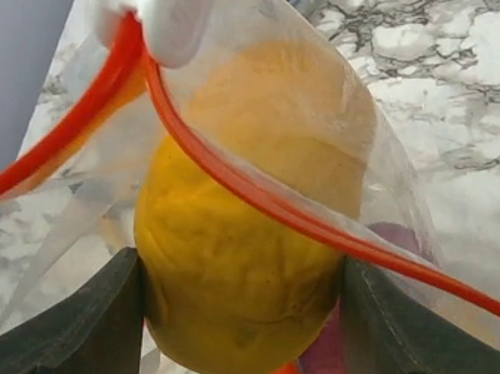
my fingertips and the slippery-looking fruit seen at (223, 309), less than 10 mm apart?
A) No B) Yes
A

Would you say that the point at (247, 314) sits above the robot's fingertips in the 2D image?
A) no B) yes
A

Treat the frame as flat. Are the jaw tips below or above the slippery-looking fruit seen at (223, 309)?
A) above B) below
A

